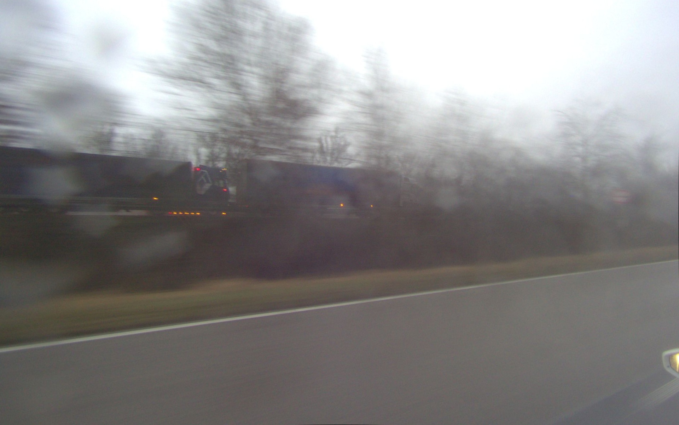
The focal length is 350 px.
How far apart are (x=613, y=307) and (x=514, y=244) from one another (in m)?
9.80

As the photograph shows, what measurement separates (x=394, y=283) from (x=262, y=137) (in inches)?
229

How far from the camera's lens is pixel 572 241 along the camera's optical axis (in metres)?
17.7

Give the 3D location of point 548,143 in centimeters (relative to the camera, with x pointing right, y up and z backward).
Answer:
(1160, 387, -1960)

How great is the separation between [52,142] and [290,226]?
6.42 metres

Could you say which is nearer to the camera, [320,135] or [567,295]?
[567,295]

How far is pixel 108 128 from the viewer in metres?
8.96

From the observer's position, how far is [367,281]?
24.8ft

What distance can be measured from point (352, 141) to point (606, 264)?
8.98m

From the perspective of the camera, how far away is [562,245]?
1739 cm

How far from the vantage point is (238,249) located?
398 inches

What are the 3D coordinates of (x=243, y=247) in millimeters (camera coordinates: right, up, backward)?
(-3067, -968, -10792)

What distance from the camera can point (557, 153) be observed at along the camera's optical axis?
64.2ft

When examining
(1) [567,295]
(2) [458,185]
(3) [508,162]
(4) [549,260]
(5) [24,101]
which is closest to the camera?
(1) [567,295]

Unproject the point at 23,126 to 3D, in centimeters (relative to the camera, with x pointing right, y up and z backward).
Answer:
(-806, 215, -880)

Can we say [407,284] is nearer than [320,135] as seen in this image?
Yes

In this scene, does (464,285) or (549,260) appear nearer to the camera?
(464,285)

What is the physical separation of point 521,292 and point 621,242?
1913 cm

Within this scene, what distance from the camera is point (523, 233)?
16228 mm

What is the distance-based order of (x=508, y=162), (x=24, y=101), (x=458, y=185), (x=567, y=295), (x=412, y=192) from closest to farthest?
(x=567, y=295), (x=24, y=101), (x=412, y=192), (x=458, y=185), (x=508, y=162)

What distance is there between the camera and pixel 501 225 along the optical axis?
15.9m

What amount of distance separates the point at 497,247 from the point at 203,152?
12633 mm

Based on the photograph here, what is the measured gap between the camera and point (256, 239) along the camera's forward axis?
1051 cm
